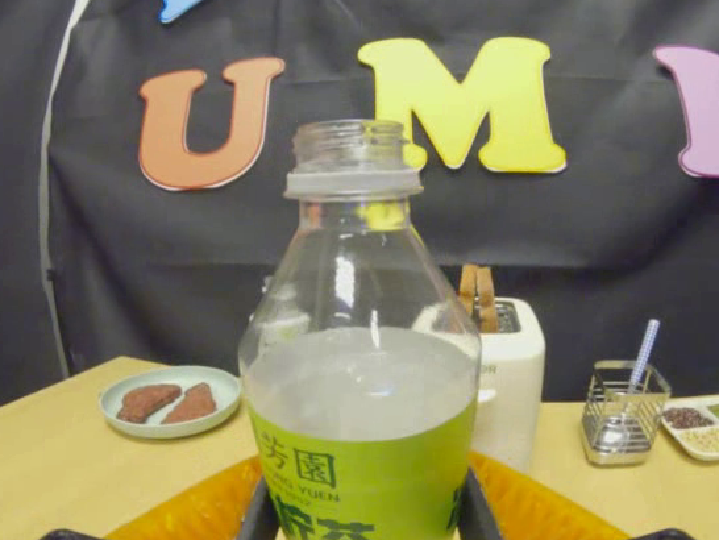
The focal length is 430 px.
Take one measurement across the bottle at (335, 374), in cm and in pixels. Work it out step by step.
Real size ≈ 6.0 cm
Opposite edges: (241, 374), (478, 374)
Apparent size = 478 - 241 = 237 px
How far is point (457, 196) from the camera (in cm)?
66.9
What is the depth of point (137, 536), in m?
0.079
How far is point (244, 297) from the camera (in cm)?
72.9
